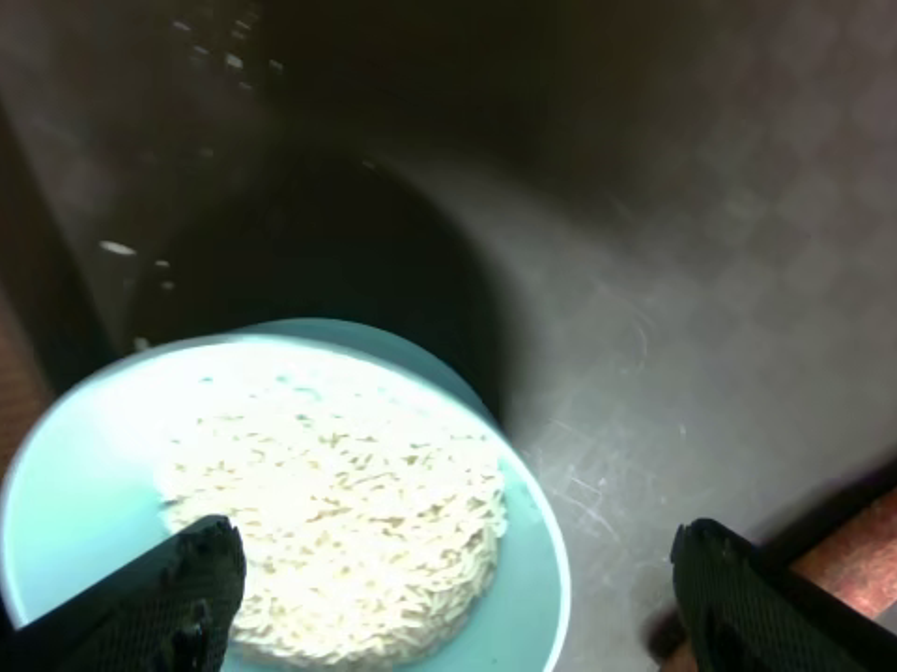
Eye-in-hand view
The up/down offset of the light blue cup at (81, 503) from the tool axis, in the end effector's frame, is 0.9 inches down.
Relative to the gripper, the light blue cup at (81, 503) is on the left.
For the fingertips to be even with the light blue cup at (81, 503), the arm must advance 1.4 inches.
